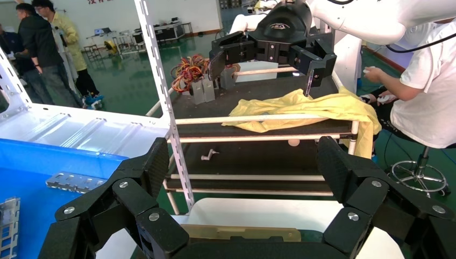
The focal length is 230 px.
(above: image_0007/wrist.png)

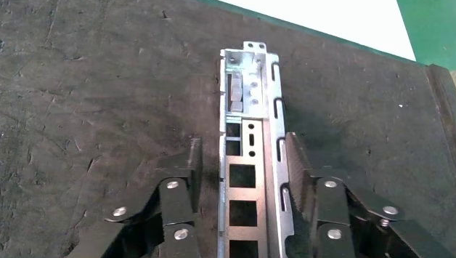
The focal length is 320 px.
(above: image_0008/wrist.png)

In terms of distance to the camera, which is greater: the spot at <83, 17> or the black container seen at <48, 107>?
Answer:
The spot at <83, 17>
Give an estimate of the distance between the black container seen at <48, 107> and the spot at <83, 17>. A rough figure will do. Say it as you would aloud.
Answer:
Six centimetres
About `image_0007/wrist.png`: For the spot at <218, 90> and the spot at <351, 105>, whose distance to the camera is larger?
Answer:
The spot at <218, 90>
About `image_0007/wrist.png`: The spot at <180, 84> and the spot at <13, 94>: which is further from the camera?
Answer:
The spot at <180, 84>
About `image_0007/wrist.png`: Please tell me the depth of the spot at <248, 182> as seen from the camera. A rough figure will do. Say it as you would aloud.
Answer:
One hundred forty-five centimetres
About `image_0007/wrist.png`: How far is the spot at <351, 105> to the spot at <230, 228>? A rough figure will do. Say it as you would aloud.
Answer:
Eighty-five centimetres
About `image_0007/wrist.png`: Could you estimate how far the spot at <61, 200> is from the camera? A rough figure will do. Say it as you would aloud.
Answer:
Forty-five centimetres
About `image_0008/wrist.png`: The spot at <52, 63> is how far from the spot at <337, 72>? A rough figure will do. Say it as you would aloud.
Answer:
Twenty-one centimetres
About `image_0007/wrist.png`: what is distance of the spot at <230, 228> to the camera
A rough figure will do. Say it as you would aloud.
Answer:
Sixty-eight centimetres
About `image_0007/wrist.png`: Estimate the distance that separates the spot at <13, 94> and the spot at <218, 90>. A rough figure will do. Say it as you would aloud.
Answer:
One hundred five centimetres
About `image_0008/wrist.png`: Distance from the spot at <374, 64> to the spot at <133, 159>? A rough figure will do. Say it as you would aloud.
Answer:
Twenty-three centimetres
